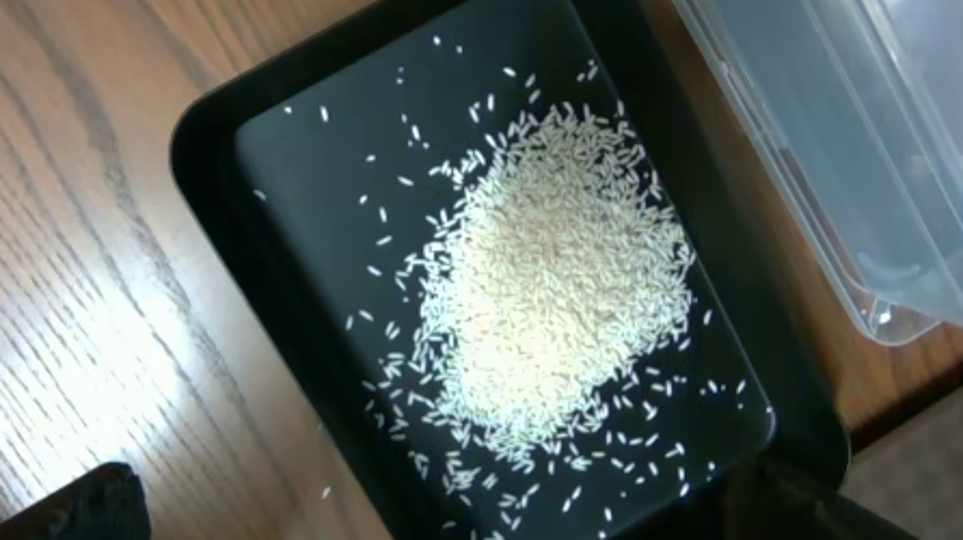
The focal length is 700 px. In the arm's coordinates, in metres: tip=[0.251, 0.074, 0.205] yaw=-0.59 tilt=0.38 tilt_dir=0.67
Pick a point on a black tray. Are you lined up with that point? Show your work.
Black tray: pixel (530, 3)
Going straight down, the gripper lands at: (370, 277)
Gap right in the image ≈ 0.067 m
Gap up in the image ≈ 0.118 m
Image right, in the arm's axes = (cos(yaw), sin(yaw)) = (cos(-0.59), sin(-0.59)) = (0.831, -0.556)
Image up, in the arm's axes = (-sin(yaw), cos(yaw)) = (0.556, 0.831)
Move = gap right × image right + gap up × image up = 0.067 × (0.831, -0.556) + 0.118 × (0.556, 0.831) = (0.121, 0.061) m
New position = tip + move = (0.251, 0.074) + (0.121, 0.061) = (0.372, 0.135) m
Distance to move = √(0.121² + 0.061²) = 0.136 m
Lined up (within 0.02 m)? 0.136 ≥ 0.02, so no
